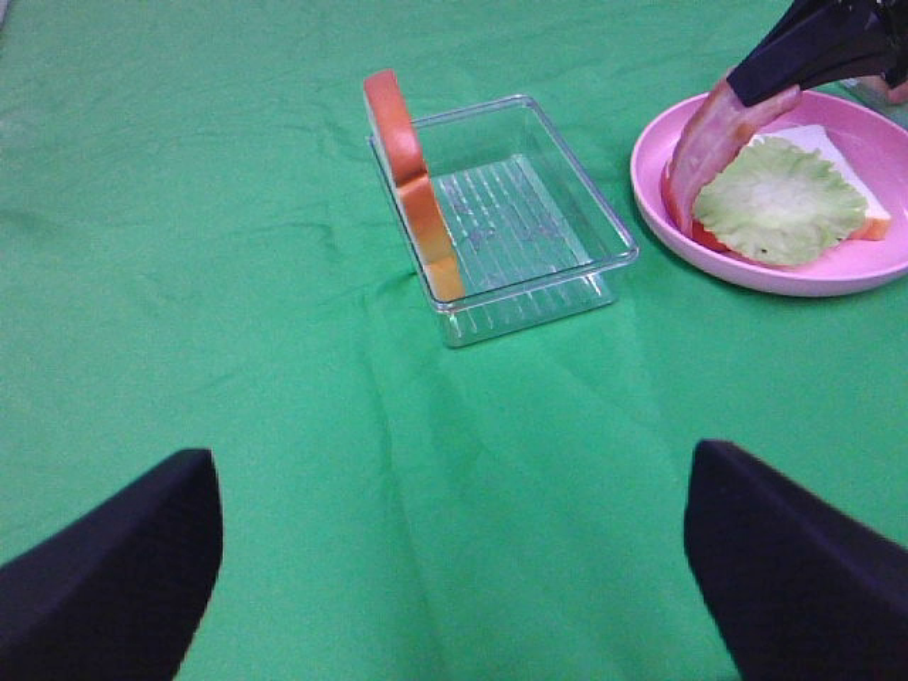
**Which way to the bacon strip at (720, 128) from the tool tip, left or right?
A) left
B) right**
B

**In the robot's wrist image, does the tool tip move up or down to aim at the bacon strip at (720, 128)?
A) down
B) up**
B

**Estimate how much forward motion is left before the fingertips draw level with the bacon strip at (720, 128).
A) 34 cm
B) 56 cm
C) 12 cm
D) 20 cm**
A

